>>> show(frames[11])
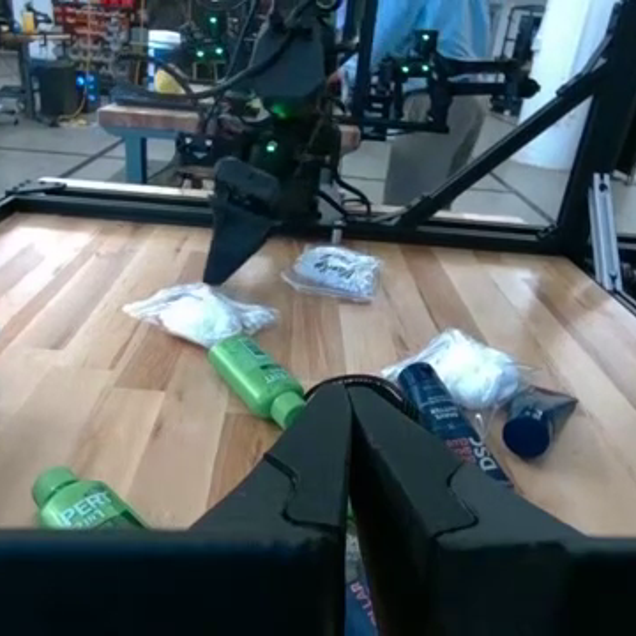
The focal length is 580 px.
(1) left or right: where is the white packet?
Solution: left
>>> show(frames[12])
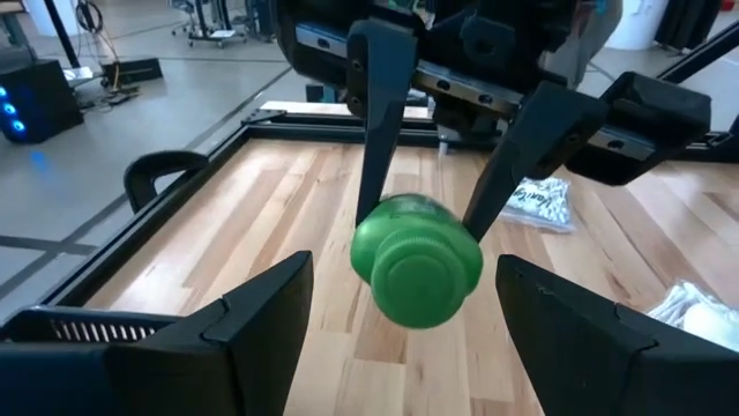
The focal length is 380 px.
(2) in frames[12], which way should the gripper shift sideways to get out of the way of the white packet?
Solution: left
